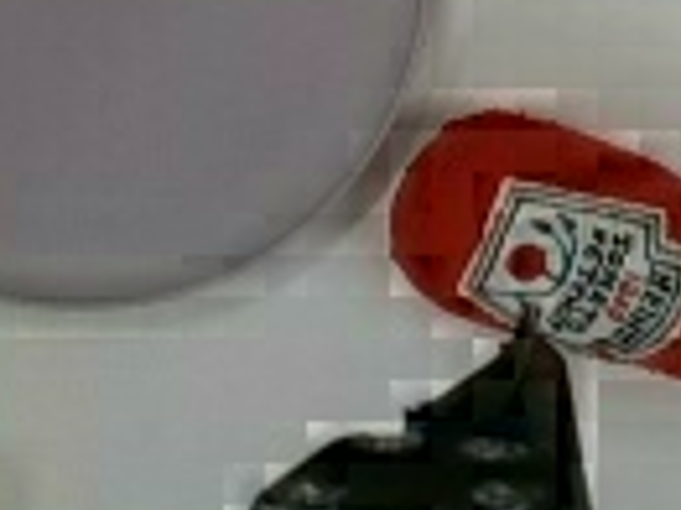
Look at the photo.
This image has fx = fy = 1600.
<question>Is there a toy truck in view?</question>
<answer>no</answer>
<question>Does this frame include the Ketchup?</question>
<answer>yes</answer>
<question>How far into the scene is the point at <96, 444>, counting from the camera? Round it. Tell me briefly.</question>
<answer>About 59 centimeters from the camera.</answer>
